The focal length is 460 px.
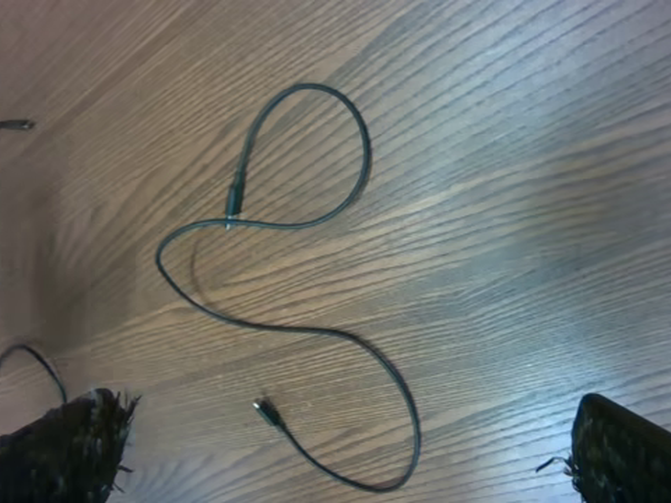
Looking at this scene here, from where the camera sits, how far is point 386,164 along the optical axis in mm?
333

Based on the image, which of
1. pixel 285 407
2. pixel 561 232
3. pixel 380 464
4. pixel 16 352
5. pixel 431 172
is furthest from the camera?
pixel 16 352

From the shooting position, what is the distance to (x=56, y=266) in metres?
0.514

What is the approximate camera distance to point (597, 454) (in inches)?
3.36

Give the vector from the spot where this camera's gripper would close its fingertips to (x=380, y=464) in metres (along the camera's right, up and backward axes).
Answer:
(0.037, -0.156, -0.307)

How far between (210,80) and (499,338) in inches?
12.13

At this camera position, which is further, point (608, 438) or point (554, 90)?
point (554, 90)

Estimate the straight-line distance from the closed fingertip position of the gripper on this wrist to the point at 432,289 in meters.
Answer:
0.257

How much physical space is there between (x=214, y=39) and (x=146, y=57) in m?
0.074

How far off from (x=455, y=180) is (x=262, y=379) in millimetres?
258

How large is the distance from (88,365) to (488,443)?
44.5 centimetres

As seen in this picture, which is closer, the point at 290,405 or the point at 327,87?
the point at 327,87

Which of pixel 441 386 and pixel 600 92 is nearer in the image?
pixel 600 92

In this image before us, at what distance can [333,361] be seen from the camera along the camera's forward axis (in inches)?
15.55

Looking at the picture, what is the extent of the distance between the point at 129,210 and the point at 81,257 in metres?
0.096

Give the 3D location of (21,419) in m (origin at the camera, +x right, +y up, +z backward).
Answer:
(-0.420, -0.226, -0.622)

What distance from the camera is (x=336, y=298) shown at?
378 millimetres

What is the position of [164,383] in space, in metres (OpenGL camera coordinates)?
(-0.182, -0.141, -0.490)

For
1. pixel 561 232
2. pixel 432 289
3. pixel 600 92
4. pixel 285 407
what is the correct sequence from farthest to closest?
pixel 285 407, pixel 432 289, pixel 561 232, pixel 600 92

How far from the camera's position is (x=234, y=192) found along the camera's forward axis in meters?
0.389

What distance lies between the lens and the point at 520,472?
0.349 metres

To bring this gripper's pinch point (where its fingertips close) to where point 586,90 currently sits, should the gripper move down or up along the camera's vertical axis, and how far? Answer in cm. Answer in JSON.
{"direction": "up", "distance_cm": 13.4}

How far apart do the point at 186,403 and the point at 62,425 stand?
0.442 m

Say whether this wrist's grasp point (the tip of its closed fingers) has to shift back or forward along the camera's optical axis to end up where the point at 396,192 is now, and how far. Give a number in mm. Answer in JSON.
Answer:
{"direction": "forward", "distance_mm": 240}

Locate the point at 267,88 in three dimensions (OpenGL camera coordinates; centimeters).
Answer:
(-5.3, 12.8, -35.8)

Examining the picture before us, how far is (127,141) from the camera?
428 mm

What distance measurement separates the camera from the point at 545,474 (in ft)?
1.118
